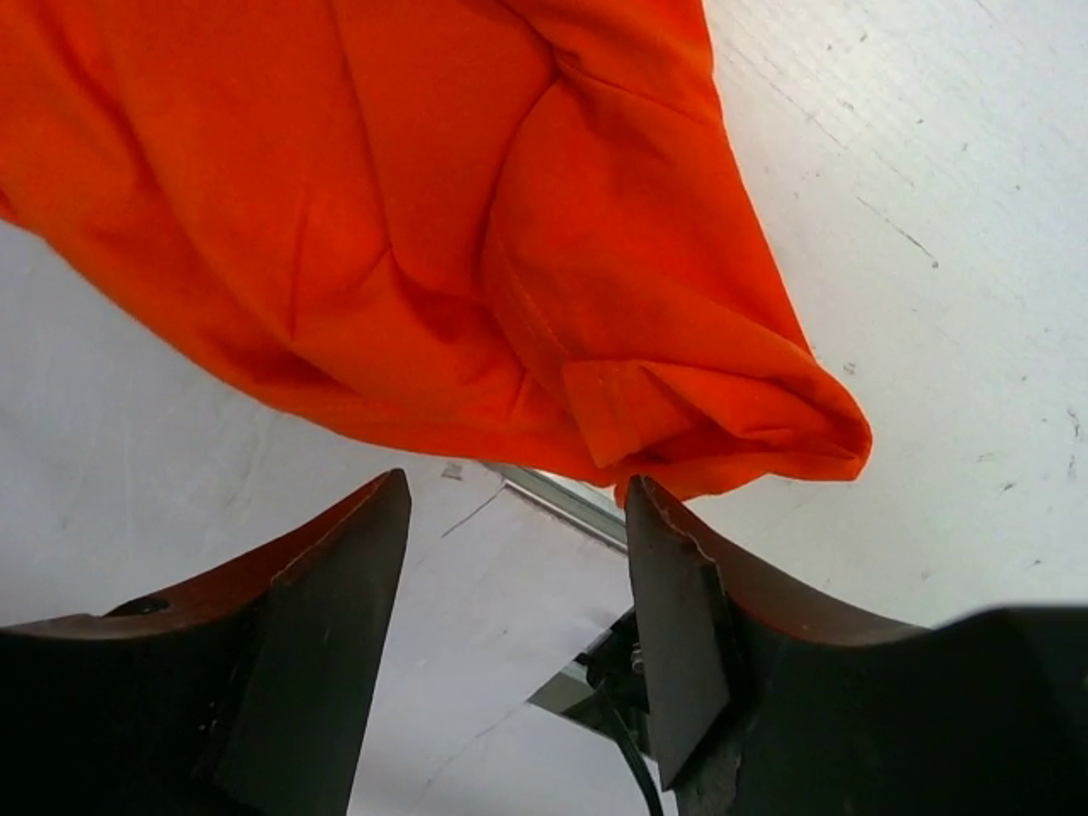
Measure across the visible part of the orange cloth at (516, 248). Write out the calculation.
True size: about 23.5 cm
Opposite edges: (55, 248), (765, 248)
Size in pixels = 765 - 55 = 710 px
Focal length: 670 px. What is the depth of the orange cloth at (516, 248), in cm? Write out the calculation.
Depth = focal length * true size / size in pixels = 670 * 23.5 / 710 = 22.2 cm
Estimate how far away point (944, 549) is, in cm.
31.0
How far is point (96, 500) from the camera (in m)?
0.307
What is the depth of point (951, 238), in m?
0.241
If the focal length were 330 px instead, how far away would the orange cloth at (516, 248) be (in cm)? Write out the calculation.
Depth = focal length * true size / size in pixels = 330 * 23.5 / 710 = 10.9 cm
